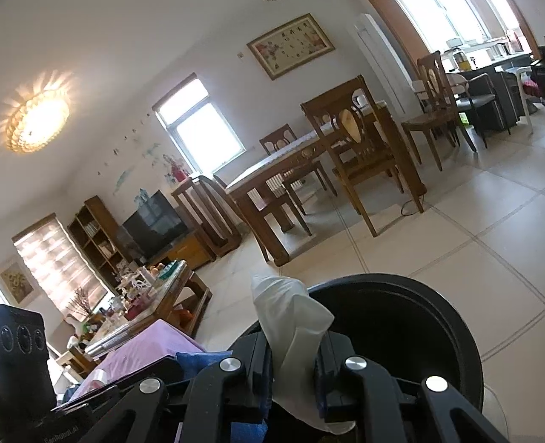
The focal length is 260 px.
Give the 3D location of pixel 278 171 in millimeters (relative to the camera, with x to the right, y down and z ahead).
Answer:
(41, -360, 1854)

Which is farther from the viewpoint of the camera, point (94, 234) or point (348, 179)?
point (94, 234)

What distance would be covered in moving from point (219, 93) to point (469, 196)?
2982 millimetres

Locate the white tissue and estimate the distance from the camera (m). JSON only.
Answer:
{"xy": [291, 328], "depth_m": 0.090}

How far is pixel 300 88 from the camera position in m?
2.936

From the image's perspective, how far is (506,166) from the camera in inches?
50.54

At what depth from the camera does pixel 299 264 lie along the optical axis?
192.7cm

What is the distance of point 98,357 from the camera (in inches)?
76.82

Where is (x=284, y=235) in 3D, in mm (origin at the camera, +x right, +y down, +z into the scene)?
(122, 139, 2646)

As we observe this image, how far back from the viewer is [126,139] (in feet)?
10.953

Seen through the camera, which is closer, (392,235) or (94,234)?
(392,235)

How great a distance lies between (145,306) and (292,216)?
1.763 meters

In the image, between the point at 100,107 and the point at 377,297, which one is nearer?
the point at 377,297

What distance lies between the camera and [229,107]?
3116mm

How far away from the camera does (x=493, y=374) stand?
48.4 centimetres

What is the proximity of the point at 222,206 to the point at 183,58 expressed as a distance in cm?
217.0

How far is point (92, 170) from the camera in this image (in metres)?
3.518

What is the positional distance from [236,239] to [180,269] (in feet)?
3.898
